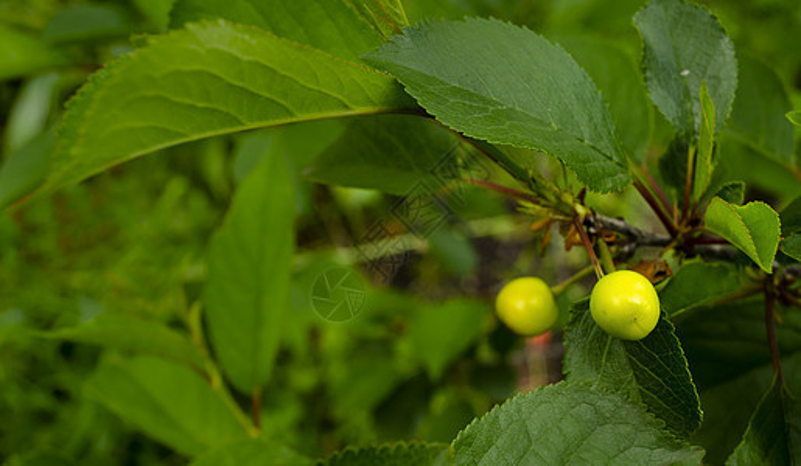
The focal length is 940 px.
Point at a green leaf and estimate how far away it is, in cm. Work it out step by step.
Location: (209, 95)
Edges: (62, 123), (386, 76)
Size in pixels = √((386 − 62)² + (123 − 76)²) = 327 px
True size ≈ 6.4 cm
Distance = focal length × true size ÷ size in pixels = 940 × 6.4 ÷ 327 = 18.4 cm
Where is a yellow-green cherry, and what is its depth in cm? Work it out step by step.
Location: (626, 305)
Edges: (599, 280), (652, 330)
Size in pixels = √((652 − 599)² + (330 − 280)²) = 73 px
True size ≈ 1.5 cm
Distance = focal length × true size ÷ size in pixels = 940 × 1.5 ÷ 73 = 19.3 cm
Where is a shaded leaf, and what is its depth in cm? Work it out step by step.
Location: (509, 93)
Edges: (394, 38), (624, 156)
Size in pixels = √((624 − 394)² + (156 − 38)²) = 259 px
True size ≈ 5.6 cm
Distance = focal length × true size ÷ size in pixels = 940 × 5.6 ÷ 259 = 20.3 cm
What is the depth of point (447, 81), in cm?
19.8
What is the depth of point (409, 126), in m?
0.245
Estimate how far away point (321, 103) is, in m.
0.196
